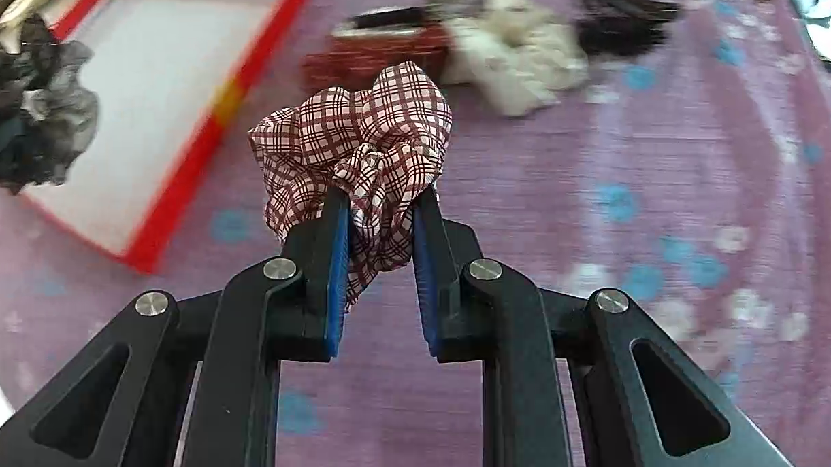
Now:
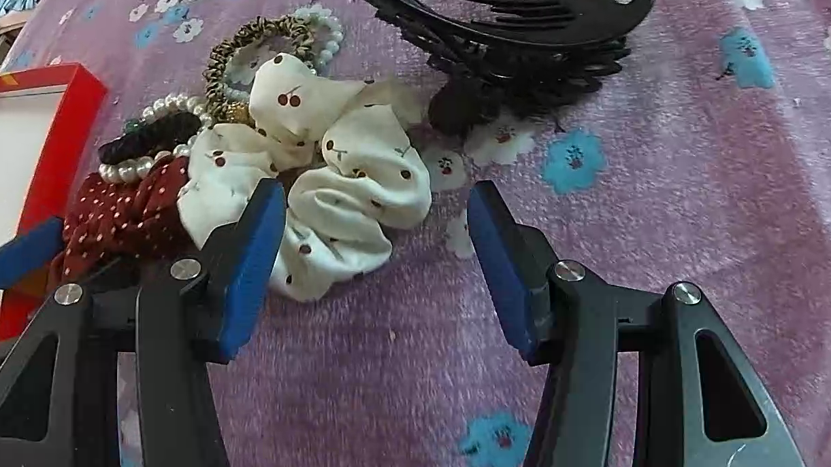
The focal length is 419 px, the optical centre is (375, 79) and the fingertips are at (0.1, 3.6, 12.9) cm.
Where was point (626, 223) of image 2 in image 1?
[663, 108]
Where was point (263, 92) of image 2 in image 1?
[500, 4]
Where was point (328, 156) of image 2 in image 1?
[533, 40]
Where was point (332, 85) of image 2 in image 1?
[538, 9]
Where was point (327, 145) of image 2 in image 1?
[530, 36]
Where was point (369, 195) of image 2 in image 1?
[556, 61]
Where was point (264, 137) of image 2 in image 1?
[494, 28]
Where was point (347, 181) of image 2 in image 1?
[547, 53]
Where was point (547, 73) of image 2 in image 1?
[636, 36]
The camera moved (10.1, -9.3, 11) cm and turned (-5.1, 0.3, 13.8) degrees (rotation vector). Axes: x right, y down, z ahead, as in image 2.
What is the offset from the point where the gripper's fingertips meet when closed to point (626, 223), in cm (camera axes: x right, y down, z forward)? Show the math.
In image 1: (663, 108)
Lens distortion: too large to triangulate
Estimated depth ≈ 11.1 cm
Right of the camera ≈ 8.0 cm
Down from the camera ≈ 4.6 cm
From the fingertips = (right, down, depth) - fingertips = (8.0, 4.6, 11.1) - (0.1, 3.6, 12.9) = (7.9, 1.0, -1.8) cm
Between the fingers? no
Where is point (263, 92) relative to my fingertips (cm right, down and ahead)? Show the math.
In image 1: (500, 4)
Lens distortion: small
Corrected for the turn = (500, 4) rotated by (5.1, -0.3, -13.8) degrees = (474, -63)
Shift in x = 474 - 263 = 211 px
Pixels from centre = 474 - 375 = 99 px
Depth = (focal length × move right - pixels from centre × move ahead) / shift = (419 × 10.1 - 99 × 11) / 211 = (4231.9 - 1089) / 211 = 3142.9 / 211 = 14.9 cm
Right of the camera = (x - centre x) × depth / focal length = (263 - 375) × 14.9 / 419 = -4.0 cm
Down from the camera = (y - centre y) × depth / focal length = (92 - 79) × 14.9 / 419 = 0.5 cm
From the fingertips = (right, down, depth) - fingertips = (-4.0, 0.5, 14.9) - (0.1, 3.6, 12.9) = (-4.1, -3.1, 2.0) cm
Between the fingers? no
